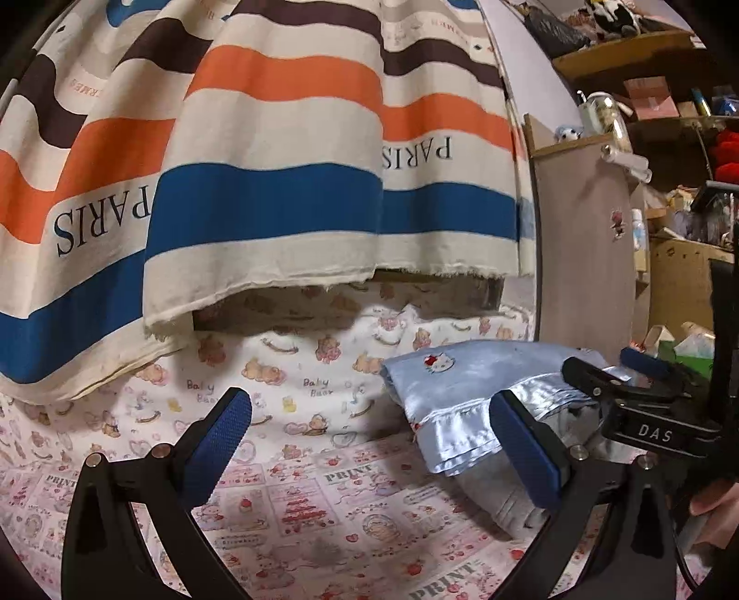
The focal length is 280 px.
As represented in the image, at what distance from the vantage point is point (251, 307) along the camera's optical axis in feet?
1.23

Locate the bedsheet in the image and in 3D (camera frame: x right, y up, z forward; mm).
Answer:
(287,484), at (-82, -178, 239)

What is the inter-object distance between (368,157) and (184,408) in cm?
32.7

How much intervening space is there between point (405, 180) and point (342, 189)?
16.4 cm

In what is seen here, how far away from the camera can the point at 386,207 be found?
0.38m

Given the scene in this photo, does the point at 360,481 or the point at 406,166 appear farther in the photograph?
the point at 406,166

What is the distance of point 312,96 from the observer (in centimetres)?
21.5

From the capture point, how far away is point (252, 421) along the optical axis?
0.28 m

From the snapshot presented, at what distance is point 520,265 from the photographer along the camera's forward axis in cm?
38.5

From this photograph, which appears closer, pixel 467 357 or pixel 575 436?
pixel 575 436

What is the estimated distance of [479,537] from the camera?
161 millimetres

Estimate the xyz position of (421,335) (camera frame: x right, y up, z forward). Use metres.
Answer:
(0.072, -0.035, 0.369)

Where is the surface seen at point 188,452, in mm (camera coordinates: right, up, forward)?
(-53, -42, 63)

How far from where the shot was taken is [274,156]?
21.5cm

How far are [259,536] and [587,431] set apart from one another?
297 mm

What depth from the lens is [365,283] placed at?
457 millimetres

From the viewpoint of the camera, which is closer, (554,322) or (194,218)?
(194,218)

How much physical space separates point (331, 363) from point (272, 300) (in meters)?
0.14
